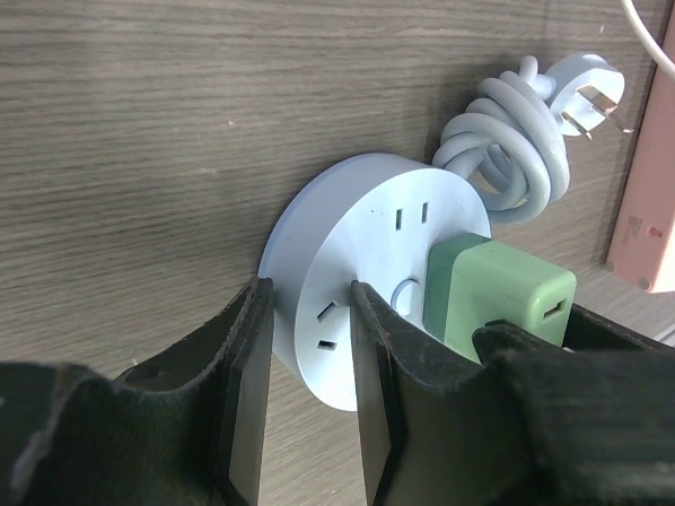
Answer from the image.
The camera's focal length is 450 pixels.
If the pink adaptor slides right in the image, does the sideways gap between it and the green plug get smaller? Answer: no
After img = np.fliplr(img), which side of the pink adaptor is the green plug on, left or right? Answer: right
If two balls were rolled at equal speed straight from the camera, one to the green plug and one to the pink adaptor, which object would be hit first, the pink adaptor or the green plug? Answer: the green plug
